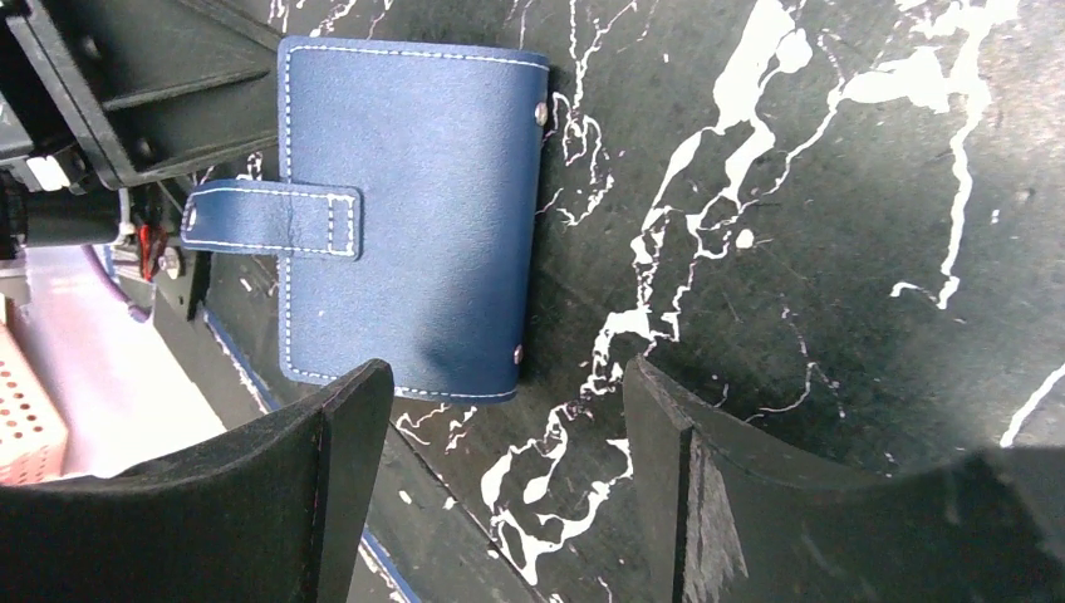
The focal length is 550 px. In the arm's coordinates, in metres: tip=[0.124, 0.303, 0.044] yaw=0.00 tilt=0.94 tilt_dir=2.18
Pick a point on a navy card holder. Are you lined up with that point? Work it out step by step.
Navy card holder: pixel (389, 220)
Where the gripper would land if it went straight down: (567, 350)
Error right in the picture: about -0.037 m
Error up in the picture: about 0.041 m
Picture right, in the arm's axes = (cos(yaw), sin(yaw)) = (cos(0.00), sin(0.00)) = (1.000, 0.000)
Picture up, in the arm's axes = (-sin(yaw), cos(yaw)) = (0.000, 1.000)
Move = error right * picture right + error up * picture up = -0.037 * (1.000, 0.000) + 0.041 * (0.000, 1.000) = (-0.037, 0.041) m
New position = tip + move = (0.124, 0.303) + (-0.037, 0.041) = (0.087, 0.344) m
Distance to move = sqrt((-0.037)^2 + 0.041^2) = 0.055 m
Lined up (within 0.02 m)? 0.055 >= 0.02, so no
